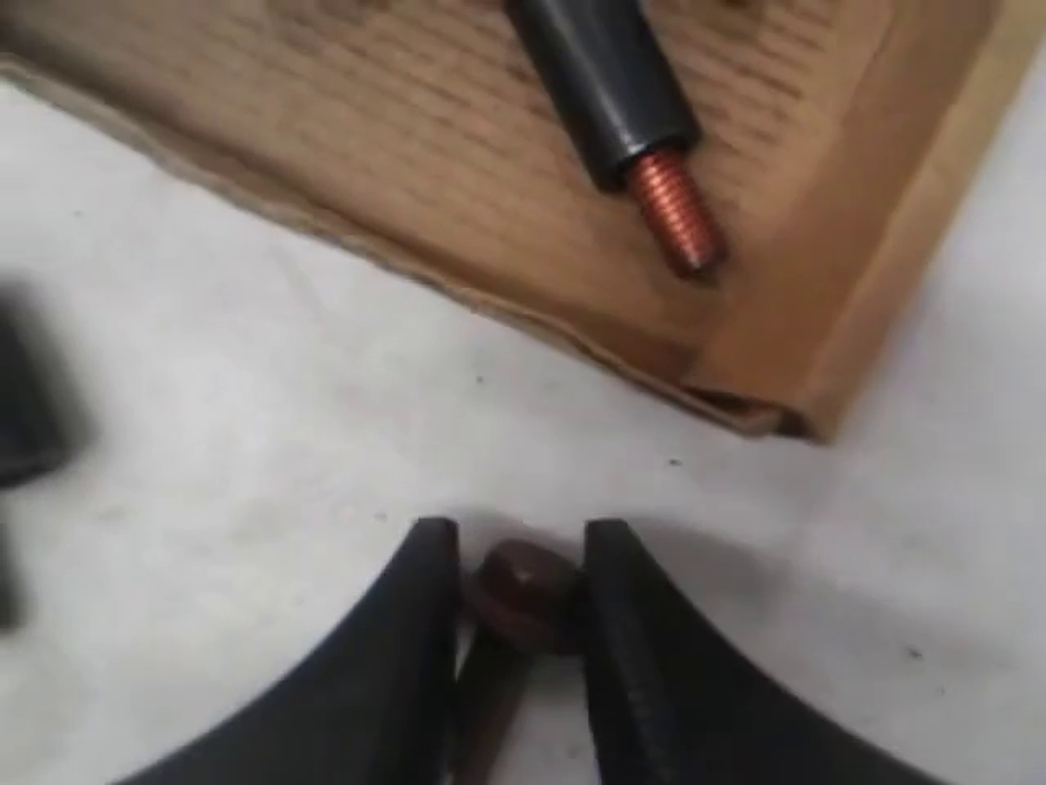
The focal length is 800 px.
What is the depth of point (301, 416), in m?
0.135
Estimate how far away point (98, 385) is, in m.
0.137
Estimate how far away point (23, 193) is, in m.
0.140
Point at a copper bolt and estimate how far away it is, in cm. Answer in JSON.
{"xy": [674, 208], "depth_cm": 12.3}
